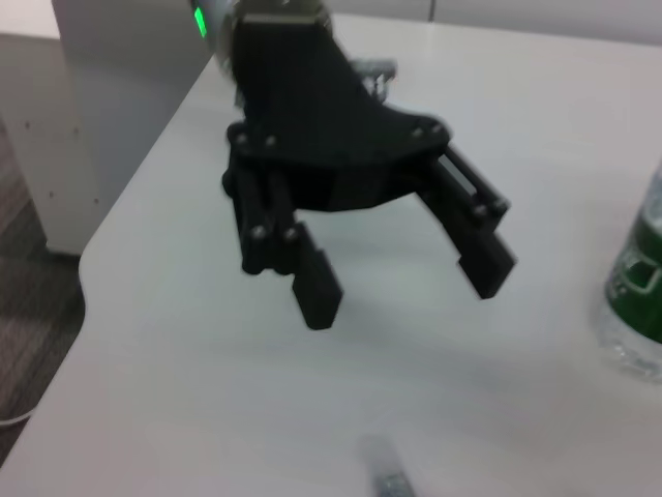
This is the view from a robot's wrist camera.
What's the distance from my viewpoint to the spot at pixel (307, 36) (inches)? 9.7 inches.
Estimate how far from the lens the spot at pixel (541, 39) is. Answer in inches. 24.1 inches.
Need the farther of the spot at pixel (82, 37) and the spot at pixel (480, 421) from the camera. The spot at pixel (82, 37).
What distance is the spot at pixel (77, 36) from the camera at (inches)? 28.3 inches.
